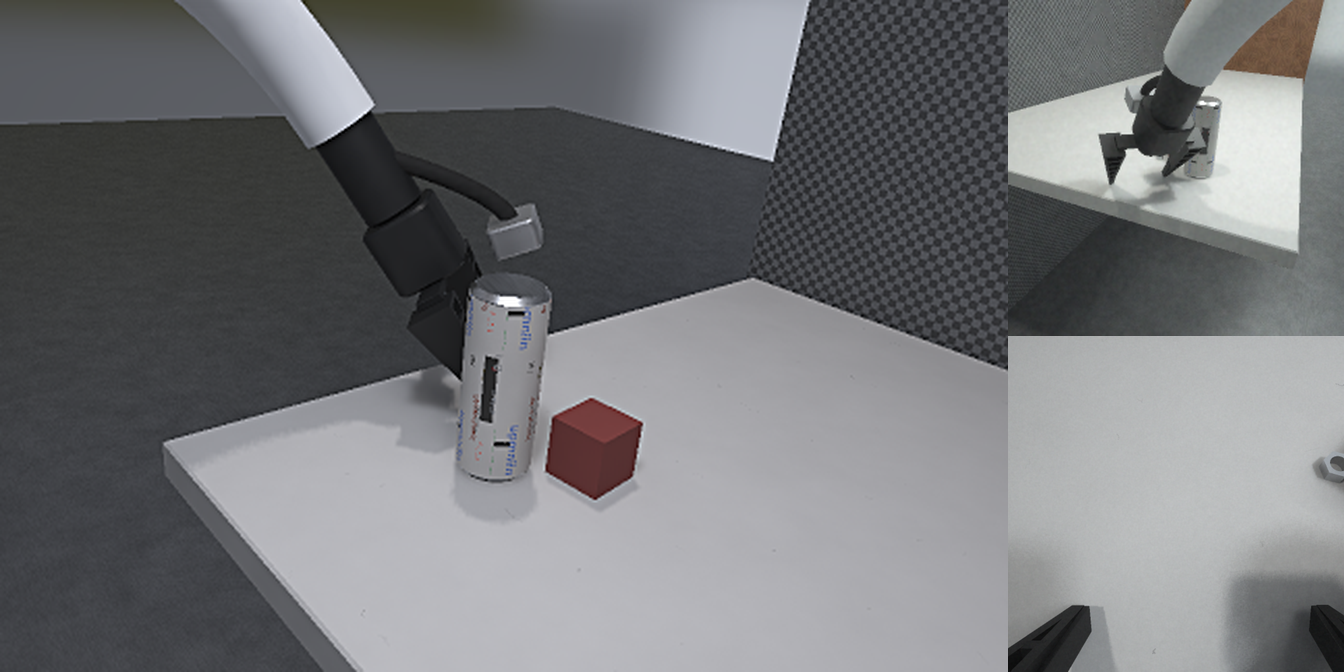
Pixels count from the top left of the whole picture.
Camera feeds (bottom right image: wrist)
For a straight-on approach to the nut near (1339, 461), what lateral and vertical repositioning does the gripper need first?
[1] left: 0.070 m; up: 0.059 m
[2] left: 0.070 m; down: 0.059 m
[3] right: 0.070 m; up: 0.059 m
[4] right: 0.070 m; down: 0.059 m
Answer:
3
Approach-axis distance from fingertips to the nut near (1339, 461), please.
[1] 0.064 m
[2] 0.042 m
[3] 0.096 m
Answer:
2
